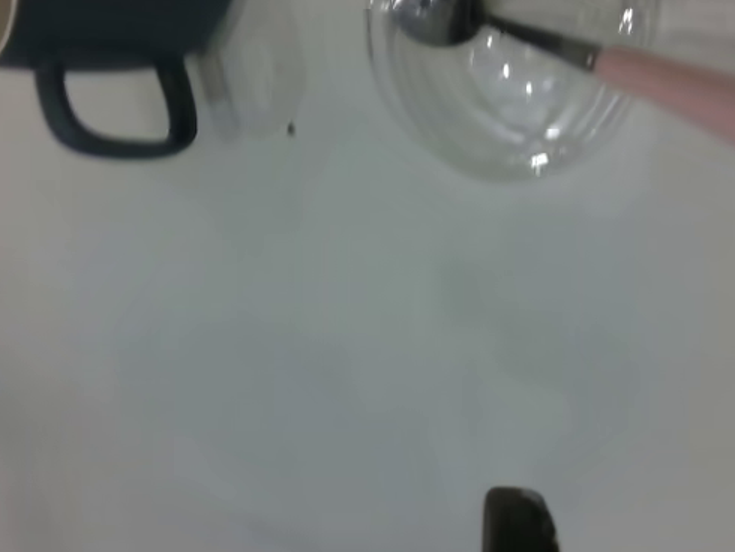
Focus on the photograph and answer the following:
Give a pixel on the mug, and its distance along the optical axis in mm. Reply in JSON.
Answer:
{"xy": [102, 5], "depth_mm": 308}

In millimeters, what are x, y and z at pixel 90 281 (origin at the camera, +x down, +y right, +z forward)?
(3, -146, 483)

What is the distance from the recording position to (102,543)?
55.5 cm

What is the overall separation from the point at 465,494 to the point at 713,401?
0.352 ft

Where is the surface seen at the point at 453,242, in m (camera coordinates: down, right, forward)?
(-0.012, 0.030, 0.313)

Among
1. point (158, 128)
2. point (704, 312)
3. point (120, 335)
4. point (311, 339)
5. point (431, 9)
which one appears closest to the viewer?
point (704, 312)

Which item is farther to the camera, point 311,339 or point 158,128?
point 158,128

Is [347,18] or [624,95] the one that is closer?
[624,95]

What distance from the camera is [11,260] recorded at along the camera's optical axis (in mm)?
537

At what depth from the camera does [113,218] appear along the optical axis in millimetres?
453

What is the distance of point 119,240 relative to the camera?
0.46 metres

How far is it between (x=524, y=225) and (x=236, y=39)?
5.69 inches

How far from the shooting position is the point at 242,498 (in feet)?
1.44

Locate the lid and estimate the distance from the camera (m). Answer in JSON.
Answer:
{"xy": [521, 140], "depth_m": 0.286}

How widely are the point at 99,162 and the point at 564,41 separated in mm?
273

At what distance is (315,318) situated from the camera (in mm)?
370

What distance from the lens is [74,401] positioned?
53.1 centimetres

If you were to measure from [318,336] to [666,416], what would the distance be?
0.486 feet

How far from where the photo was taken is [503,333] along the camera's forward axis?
1.010ft
